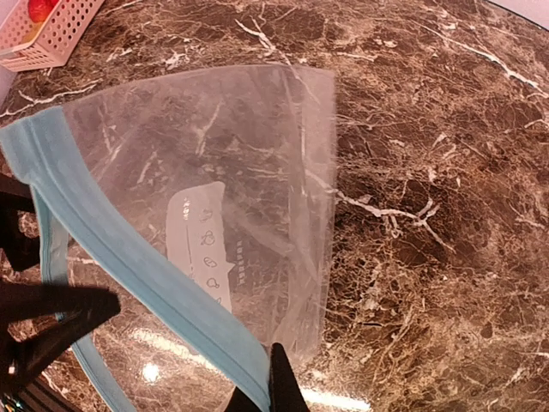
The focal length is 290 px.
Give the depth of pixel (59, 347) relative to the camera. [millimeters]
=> 99 mm.
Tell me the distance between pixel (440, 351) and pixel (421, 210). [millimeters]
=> They're about 138 mm apart.
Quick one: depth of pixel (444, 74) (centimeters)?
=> The depth is 27.4 cm.
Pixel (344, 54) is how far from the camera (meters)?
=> Roughly 0.294 m from the viewpoint.
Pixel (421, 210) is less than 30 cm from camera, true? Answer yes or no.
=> Yes
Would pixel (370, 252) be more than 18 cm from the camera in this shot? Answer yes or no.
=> Yes
